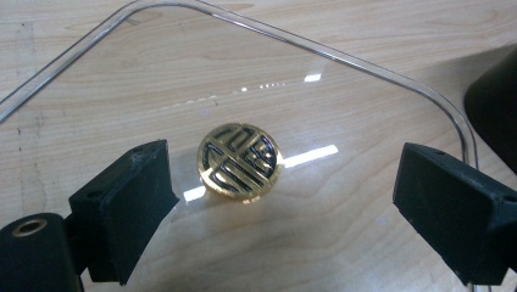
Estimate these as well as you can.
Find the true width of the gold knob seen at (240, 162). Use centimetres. 3.2cm
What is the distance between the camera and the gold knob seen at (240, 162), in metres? 0.101m
